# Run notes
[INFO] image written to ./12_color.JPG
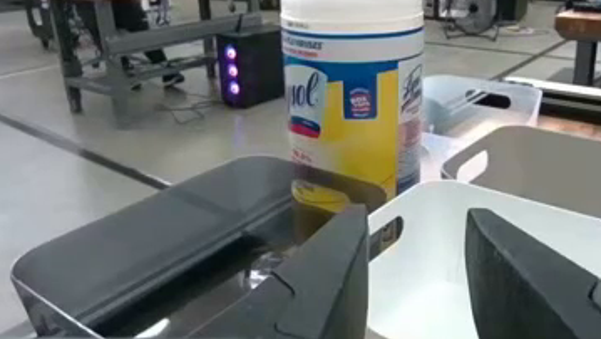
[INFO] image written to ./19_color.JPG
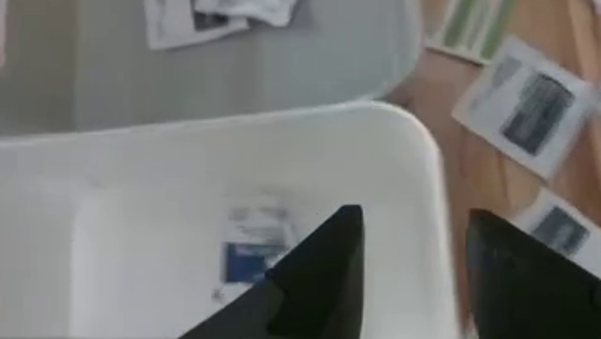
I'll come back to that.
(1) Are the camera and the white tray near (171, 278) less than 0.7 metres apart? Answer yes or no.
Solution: Yes.
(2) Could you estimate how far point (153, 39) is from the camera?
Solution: Seen from the camera, point (153, 39) lies at a depth of 0.30 metres.
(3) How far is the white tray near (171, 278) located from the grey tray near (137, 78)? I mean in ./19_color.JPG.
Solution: The distance from the white tray near (171, 278) to the grey tray near (137, 78) is 0.11 metres.
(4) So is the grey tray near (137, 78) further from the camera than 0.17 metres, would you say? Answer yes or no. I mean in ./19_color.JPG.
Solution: Yes.
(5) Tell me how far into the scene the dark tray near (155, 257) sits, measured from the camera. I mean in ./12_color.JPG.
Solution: From the lens, the dark tray near (155, 257) is about 0.39 metres away.
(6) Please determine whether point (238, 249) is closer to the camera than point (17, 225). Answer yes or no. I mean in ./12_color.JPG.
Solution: Yes.
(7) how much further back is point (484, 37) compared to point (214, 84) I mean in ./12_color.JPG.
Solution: Measured from the camera, point (484, 37) sits behind point (214, 84) by 0.90 metres.
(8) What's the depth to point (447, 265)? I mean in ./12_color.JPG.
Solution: The picture puts point (447, 265) at a depth of 0.39 metres.
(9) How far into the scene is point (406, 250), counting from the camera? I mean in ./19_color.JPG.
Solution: The z-distance from the camera to point (406, 250) is 0.25 metres.
